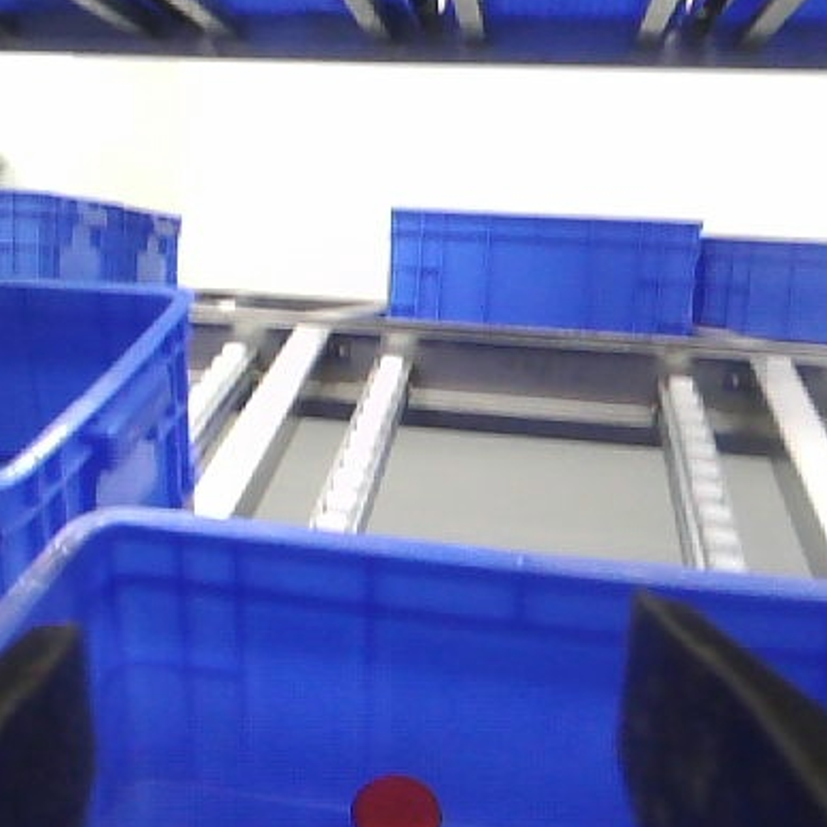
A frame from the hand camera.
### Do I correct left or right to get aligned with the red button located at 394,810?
Right.

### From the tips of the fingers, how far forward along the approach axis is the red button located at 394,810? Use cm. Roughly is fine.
26 cm.

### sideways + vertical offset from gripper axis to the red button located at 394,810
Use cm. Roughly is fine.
Right 2 cm / down 25 cm.

